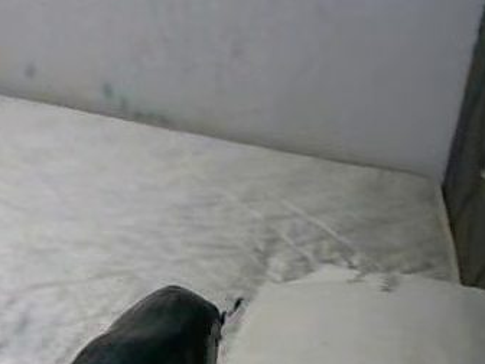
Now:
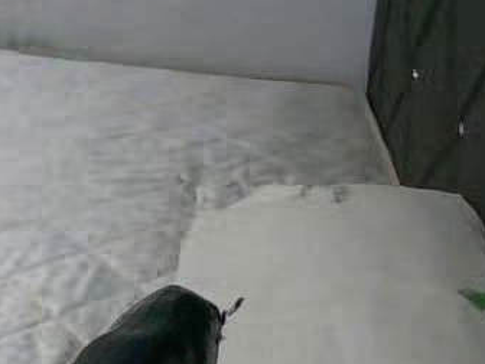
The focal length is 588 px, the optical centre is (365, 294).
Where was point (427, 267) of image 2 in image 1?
[454, 363]
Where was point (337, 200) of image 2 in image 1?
[385, 289]
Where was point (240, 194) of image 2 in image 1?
[308, 269]
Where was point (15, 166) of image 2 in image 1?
[118, 222]
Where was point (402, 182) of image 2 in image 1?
[460, 274]
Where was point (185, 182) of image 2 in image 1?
[260, 252]
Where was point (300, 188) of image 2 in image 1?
[356, 274]
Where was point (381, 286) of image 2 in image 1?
out of view
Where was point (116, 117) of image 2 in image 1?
[211, 187]
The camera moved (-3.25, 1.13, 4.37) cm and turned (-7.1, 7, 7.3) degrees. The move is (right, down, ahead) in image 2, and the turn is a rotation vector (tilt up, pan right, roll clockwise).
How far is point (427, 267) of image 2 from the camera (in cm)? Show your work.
Same point in image 1: (454, 363)
Lens distortion: small
With the camera's turn undone = (454, 363) rotated by (7.1, -7, -7.3) degrees = (385, 282)
Shift in x = 385 - 427 = -42 px
Pixels from centre = 385 - 365 = 20 px
Depth = (focal length · move right - pixels from centre · move ahead) / shift = (588 · (-3.25) - 20 · 4.37) / (-42) = (-1911 - 87.4) / (-42) = -1998.4 / (-42) = 47.6 cm
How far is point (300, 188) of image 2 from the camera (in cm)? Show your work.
Same point in image 1: (356, 274)
Lens distortion: small
With the camera's turn undone = (356, 274) rotated by (7.1, -7, -7.3) degrees = (276, 206)
Shift in x = 276 - 300 = -24 px
Pixels from centre = 276 - 365 = -89 px
Depth = (focal length · move right - pixels from centre · move ahead) / shift = (588 · (-3.25) - (-89) · 4.37) / (-24) = (-1911 - (-388.93)) / (-24) = -1522.07 / (-24) = 63.4 cm
